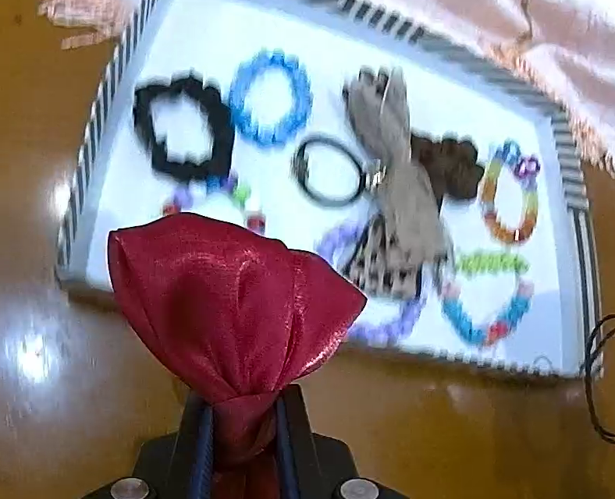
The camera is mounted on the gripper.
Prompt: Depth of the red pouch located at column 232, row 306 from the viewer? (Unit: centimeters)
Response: 9.9 cm

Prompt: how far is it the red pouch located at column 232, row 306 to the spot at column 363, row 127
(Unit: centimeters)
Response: 21.0 cm

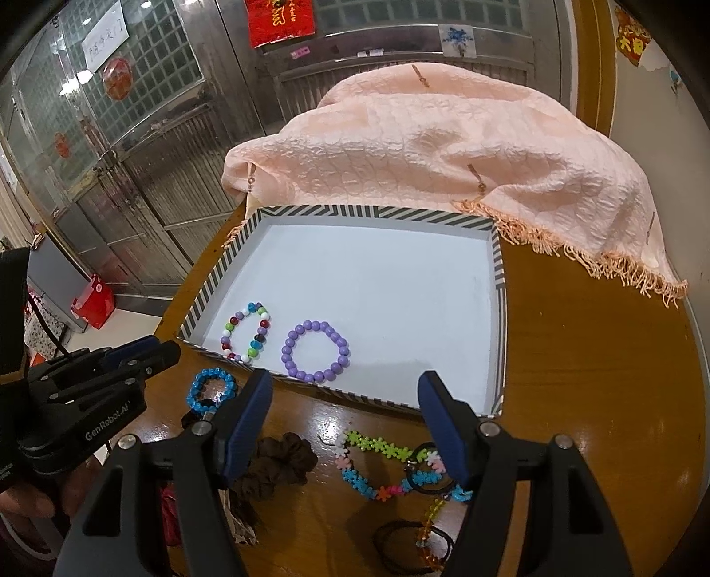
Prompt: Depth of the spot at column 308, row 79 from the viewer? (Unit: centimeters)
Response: 49.4 cm

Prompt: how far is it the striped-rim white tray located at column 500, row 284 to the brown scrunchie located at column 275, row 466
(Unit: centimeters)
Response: 25.9 cm

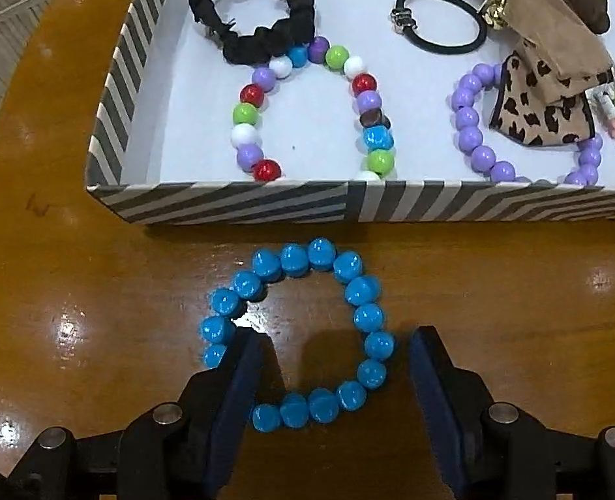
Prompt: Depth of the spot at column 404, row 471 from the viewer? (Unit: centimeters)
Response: 11.4 cm

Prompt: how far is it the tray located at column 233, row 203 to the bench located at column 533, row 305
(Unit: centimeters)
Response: 10.7 cm

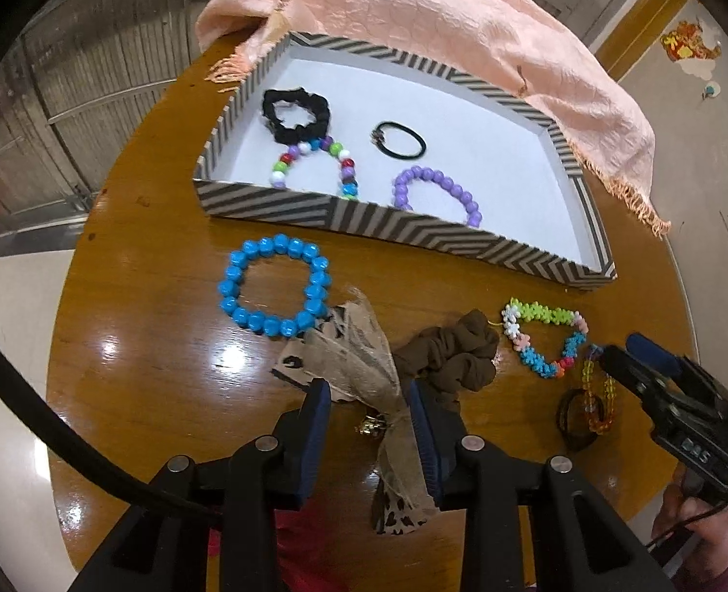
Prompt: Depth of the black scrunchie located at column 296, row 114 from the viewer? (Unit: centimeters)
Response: 21.1 cm

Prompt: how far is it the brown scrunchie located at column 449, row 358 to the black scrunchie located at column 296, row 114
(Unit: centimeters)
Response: 21.9 cm

